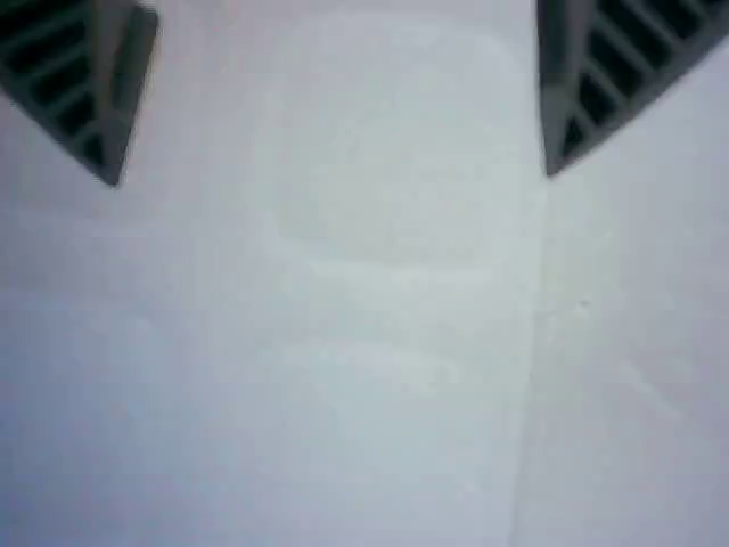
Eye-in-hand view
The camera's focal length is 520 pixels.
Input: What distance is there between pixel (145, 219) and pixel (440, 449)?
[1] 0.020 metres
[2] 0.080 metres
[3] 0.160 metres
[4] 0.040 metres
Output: 3
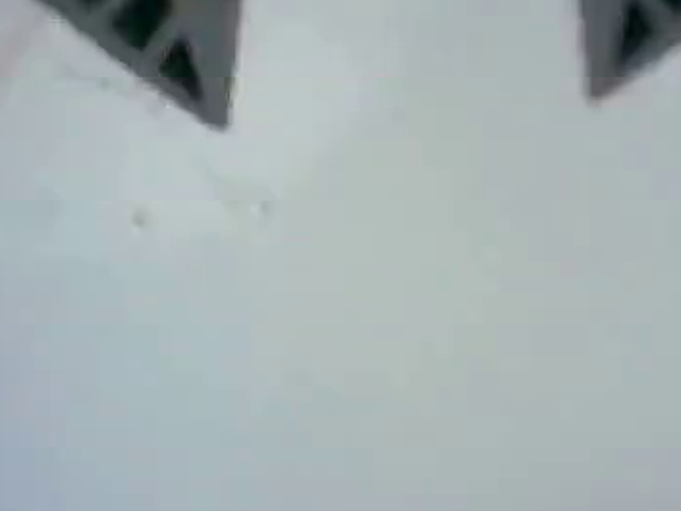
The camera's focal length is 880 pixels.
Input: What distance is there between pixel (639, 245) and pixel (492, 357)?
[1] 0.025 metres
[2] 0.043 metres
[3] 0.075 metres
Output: 2
